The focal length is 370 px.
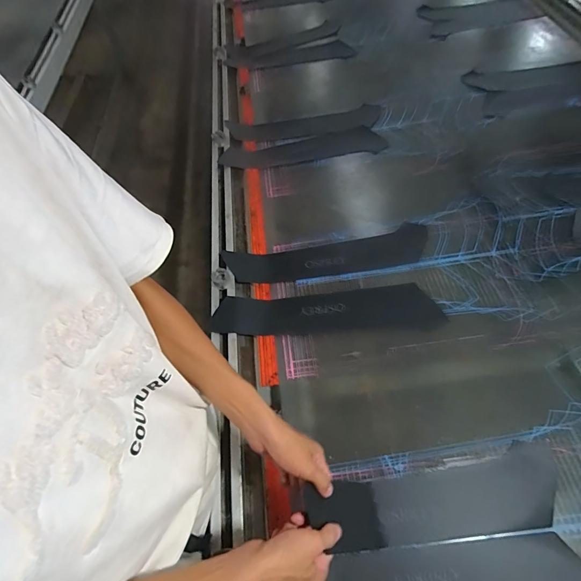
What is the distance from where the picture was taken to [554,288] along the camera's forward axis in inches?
29.68

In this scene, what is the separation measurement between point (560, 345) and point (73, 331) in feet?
2.568

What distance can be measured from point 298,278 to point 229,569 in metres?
0.535

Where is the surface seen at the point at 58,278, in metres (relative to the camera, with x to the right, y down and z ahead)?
(-0.169, -0.009, 0.269)

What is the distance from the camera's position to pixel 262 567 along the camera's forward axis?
0.378 metres

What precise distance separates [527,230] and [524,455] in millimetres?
499

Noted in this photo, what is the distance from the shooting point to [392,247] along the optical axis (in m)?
0.828

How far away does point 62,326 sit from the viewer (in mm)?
284

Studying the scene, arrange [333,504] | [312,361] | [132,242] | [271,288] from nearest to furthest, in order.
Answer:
[132,242] < [333,504] < [312,361] < [271,288]

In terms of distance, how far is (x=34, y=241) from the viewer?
25.6 centimetres

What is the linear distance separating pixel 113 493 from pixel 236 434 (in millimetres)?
305

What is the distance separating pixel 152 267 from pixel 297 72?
3.795 feet

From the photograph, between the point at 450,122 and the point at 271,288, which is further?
the point at 450,122

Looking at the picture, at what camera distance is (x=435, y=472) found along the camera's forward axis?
0.585 metres

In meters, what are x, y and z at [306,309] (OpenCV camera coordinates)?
(0.034, 0.039, 0.756)

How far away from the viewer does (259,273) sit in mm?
817

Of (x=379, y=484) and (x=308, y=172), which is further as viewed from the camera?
(x=308, y=172)

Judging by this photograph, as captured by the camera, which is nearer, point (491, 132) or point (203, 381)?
point (203, 381)

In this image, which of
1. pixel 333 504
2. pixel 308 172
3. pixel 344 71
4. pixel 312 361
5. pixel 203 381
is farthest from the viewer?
pixel 344 71

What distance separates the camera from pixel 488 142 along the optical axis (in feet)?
3.199

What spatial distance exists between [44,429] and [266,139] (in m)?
0.984

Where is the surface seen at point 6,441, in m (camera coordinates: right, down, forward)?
(-0.177, 0.094, 0.230)

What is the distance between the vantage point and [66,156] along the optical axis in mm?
294
